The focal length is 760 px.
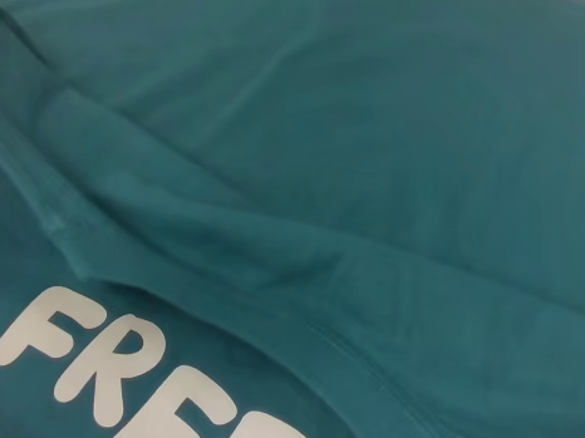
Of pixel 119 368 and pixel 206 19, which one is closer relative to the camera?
pixel 119 368

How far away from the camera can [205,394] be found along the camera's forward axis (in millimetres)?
329

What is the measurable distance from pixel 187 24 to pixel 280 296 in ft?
0.684

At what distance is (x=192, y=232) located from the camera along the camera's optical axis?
0.379 m

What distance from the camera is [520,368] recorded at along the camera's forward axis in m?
0.328

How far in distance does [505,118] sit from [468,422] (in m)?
0.179

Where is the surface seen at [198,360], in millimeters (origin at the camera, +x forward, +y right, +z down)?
(338, -42, 63)

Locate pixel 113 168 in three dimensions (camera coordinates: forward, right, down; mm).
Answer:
(410, -96, -27)

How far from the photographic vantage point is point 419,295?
35.1cm

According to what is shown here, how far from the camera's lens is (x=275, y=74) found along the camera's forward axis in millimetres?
445

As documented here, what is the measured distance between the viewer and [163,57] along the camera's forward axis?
459mm

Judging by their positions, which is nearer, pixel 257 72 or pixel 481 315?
pixel 481 315

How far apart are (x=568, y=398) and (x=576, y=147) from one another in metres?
0.145

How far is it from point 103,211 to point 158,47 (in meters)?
0.125

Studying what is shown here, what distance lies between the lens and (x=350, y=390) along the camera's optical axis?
0.323 m

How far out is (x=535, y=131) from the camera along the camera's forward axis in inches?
16.17

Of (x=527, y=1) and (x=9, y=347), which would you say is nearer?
(x=9, y=347)

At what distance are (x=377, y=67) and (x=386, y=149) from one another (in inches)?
2.51

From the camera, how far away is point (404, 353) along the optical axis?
1.093 feet

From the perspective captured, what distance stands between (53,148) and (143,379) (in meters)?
0.153

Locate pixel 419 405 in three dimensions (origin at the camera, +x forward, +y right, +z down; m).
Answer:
(0.317, 0.053, 0.078)
